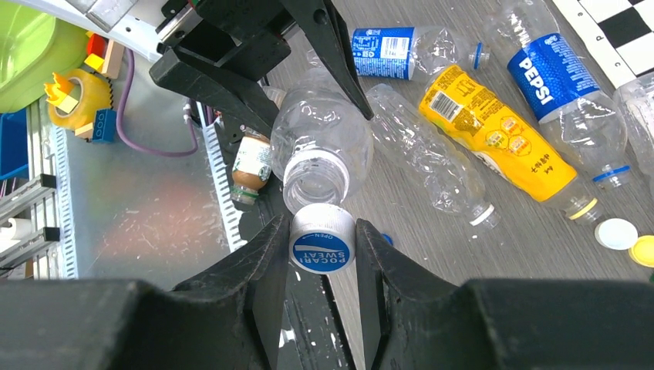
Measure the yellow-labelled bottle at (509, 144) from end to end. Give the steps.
Real size: about 21.2 cm
Edge pixels: (431, 83), (600, 215)
Apparent size = sqrt((600 - 431)^2 + (215 - 83)^2) = 214 px
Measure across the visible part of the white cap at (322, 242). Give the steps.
Real size: about 3.1 cm
Edge pixels: (322, 203), (322, 274)
Apparent size = 274 - 203 = 71 px
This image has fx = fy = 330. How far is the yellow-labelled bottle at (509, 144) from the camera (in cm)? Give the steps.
Depth = focal length * real size / apparent size = 330 * 21.2 / 214 = 32.7 cm
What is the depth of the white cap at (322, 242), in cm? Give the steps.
Depth = focal length * real size / apparent size = 330 * 3.1 / 71 = 14.4 cm
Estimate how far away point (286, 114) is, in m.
0.19
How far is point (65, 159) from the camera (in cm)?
69.1
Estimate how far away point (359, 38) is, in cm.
42.4
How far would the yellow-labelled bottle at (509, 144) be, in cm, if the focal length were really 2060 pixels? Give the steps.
Depth = focal length * real size / apparent size = 2060 * 21.2 / 214 = 204.1 cm
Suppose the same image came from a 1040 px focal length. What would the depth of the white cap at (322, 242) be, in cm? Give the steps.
Depth = focal length * real size / apparent size = 1040 * 3.1 / 71 = 45.4 cm
